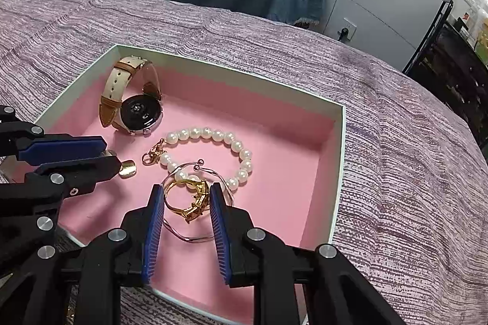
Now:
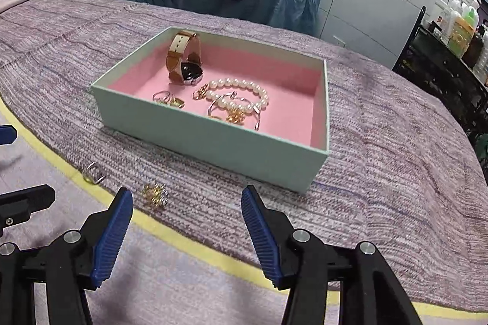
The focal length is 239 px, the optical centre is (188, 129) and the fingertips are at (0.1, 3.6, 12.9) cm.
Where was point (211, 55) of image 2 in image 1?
[174, 85]
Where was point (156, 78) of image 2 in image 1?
[98, 123]
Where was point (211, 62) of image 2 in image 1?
[175, 93]
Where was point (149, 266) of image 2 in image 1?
out of view
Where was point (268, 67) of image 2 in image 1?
[256, 104]
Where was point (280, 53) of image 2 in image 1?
[275, 88]
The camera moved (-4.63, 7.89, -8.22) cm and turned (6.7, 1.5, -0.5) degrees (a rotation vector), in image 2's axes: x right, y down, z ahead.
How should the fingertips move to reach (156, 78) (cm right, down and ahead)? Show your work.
Same point in image 1: (98, 123)
Lens distortion: small
Without the rotation = (98, 123) rotated by (-6.7, -1.5, 0.5) degrees = (90, 150)
Disparity in y = 150 - 78 = 72 px
Pixels from centre = 150 - 129 = 21 px
Depth = (focal length * move down - pixels from centre * move ahead) / disparity = (239 * 7.89 - 21 * (-8.22)) / 72 = (1885.71 - (-172.62)) / 72 = 2058.33 / 72 = 28.6 cm
Right of the camera ~ -3.8 cm
Down from the camera ~ -6.3 cm
From the fingertips = (right, down, depth) - fingertips = (-3.8, -6.3, 28.6) - (0.1, 3.6, 12.9) = (-3.9, -9.9, 15.7) cm
Between the fingers? no
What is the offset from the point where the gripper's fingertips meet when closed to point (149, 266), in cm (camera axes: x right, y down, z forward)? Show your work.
Same point in image 1: out of view, so can't triangulate
Estimated depth ~ 13.3 cm
Right of the camera ~ -2.5 cm
Down from the camera ~ 8.8 cm
From the fingertips = (right, down, depth) - fingertips = (-2.5, 8.8, 13.3) - (0.1, 3.6, 12.9) = (-2.6, 5.2, 0.4) cm
Between the fingers? no
